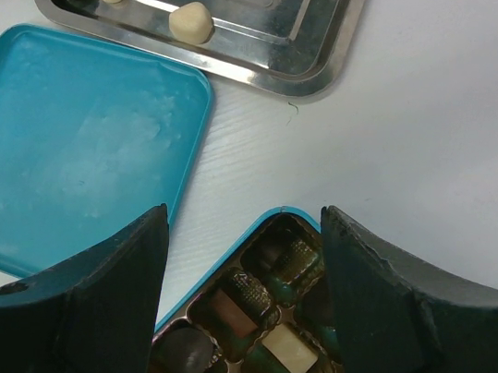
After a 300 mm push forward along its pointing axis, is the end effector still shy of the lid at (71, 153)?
No.
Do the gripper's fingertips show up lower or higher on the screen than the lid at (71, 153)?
Lower.
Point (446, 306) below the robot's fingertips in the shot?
Yes.
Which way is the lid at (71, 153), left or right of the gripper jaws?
Left.
